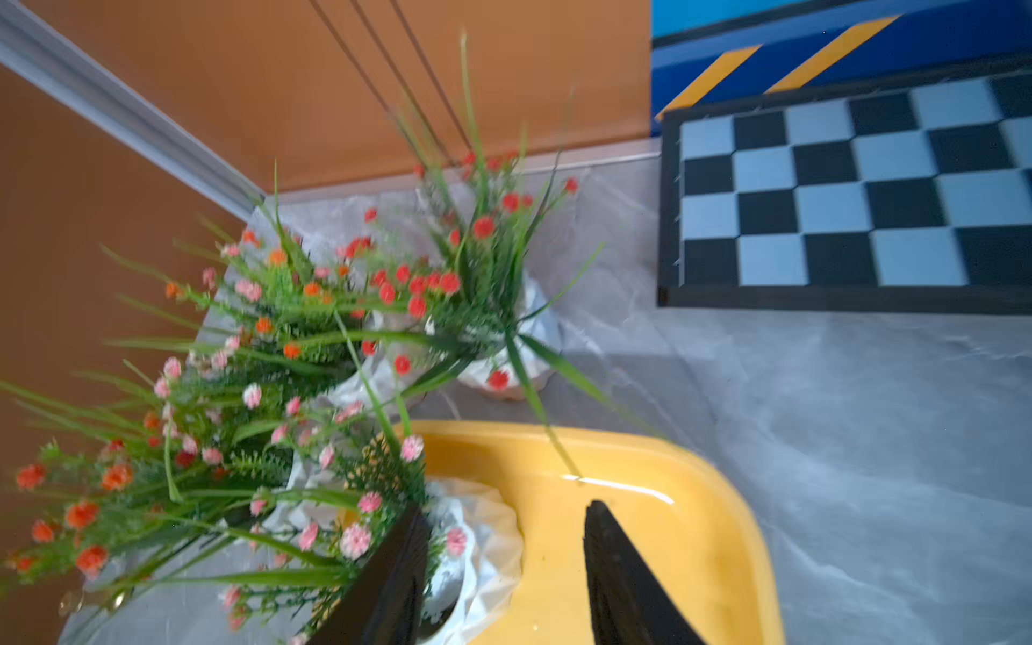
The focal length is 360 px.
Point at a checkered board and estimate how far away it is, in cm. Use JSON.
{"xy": [858, 202], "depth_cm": 23.5}
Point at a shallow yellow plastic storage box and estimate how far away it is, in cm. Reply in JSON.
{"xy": [682, 514], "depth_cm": 22.9}
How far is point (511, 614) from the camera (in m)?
0.25
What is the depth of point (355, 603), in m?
0.06
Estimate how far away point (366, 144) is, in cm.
46.0
